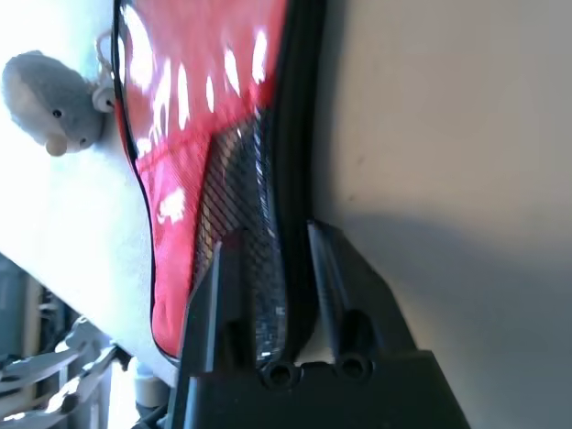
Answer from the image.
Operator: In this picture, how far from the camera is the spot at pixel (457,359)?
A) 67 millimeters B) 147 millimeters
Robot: B
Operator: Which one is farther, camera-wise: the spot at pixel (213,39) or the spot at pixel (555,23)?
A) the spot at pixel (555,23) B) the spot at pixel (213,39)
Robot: B
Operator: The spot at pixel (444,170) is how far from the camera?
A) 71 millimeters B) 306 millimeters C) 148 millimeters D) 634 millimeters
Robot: C
